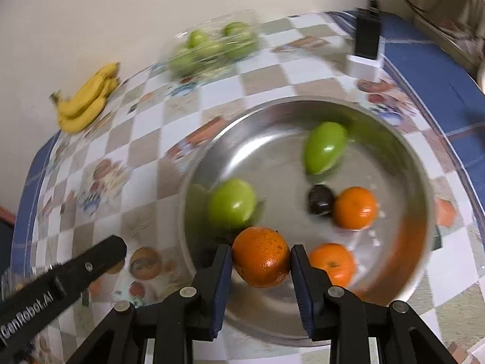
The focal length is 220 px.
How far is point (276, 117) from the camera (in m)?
0.23
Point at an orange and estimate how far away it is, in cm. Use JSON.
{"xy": [260, 253], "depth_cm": 11.2}
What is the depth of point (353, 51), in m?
0.23
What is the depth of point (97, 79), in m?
0.35
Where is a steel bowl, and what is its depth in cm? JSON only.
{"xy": [260, 148], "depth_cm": 23.8}
